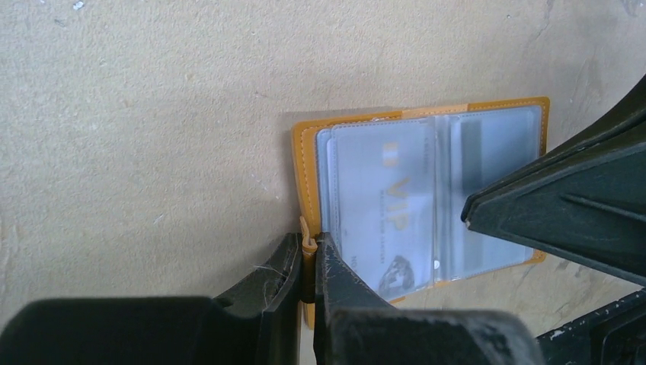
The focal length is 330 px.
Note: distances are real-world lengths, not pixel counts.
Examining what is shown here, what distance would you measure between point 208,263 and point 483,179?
5.84 inches

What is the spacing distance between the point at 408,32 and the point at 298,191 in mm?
95

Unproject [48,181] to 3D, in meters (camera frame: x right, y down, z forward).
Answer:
(-0.097, -0.002, 0.112)

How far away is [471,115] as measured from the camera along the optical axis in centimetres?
17.4

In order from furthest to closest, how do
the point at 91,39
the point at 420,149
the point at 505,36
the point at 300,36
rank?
1. the point at 505,36
2. the point at 420,149
3. the point at 300,36
4. the point at 91,39

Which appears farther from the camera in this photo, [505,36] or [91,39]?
[505,36]

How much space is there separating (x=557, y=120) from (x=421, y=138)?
12.1cm

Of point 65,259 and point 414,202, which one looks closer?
point 65,259

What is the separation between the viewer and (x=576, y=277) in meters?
0.258

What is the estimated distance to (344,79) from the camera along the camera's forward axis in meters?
0.150

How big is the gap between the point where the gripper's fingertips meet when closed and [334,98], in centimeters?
6.6

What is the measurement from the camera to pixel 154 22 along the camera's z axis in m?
0.117

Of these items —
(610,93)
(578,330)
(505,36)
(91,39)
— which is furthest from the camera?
(578,330)

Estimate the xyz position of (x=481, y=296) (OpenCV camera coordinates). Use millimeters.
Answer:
(102, 74, 215)

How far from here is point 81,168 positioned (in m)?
0.115

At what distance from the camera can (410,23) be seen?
0.524 ft

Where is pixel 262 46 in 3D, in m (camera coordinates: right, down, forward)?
(-0.027, -0.057, 0.133)

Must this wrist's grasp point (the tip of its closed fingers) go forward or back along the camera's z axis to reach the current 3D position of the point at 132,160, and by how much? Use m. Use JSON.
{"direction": "back", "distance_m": 0.027}

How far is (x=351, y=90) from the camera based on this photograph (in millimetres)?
152

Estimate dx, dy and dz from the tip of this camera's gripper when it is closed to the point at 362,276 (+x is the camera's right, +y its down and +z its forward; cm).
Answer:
(2.5, 2.0, 1.4)

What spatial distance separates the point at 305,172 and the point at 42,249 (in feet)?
0.324

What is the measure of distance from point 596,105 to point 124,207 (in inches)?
11.68

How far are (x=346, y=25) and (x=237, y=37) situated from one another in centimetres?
5.0

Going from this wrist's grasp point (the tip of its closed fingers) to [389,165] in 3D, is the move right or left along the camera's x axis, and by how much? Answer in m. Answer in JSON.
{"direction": "right", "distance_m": 0.037}

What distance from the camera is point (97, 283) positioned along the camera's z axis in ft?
0.403

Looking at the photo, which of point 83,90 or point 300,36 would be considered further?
point 300,36

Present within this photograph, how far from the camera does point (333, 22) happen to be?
14.4 cm
